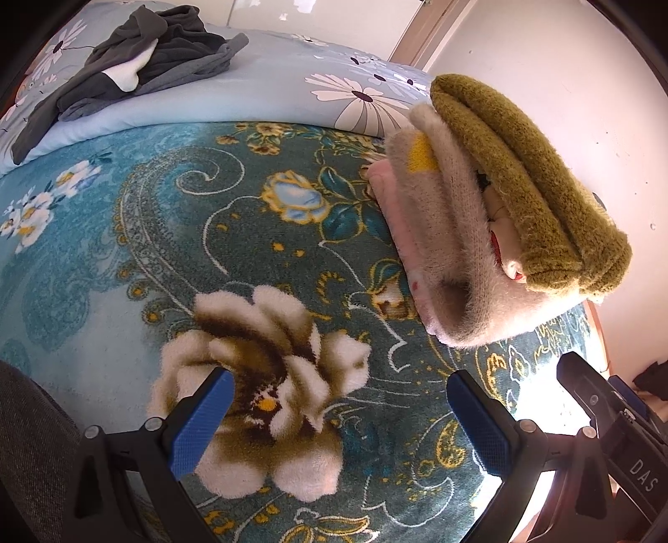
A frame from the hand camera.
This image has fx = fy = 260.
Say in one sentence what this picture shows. It shows a gripper over a bed with a floral blanket, a folded stack of soft fabric items and a crumpled dark garment.
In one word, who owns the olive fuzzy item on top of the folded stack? Unknown
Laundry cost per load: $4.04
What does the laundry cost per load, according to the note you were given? It costs $4.04 per load.
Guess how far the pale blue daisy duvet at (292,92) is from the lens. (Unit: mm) 304 millimetres
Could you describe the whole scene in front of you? I see a bed covered with a teal floral blanket, with a pale blue daisy-patterned cover towards the back. A stack of folded fuzzy fabric items, olive, beige and pink, sits on the right, and a crumpled dark grey garment lies at the upper left. My two gripper fingers with blue pads are in the foreground.
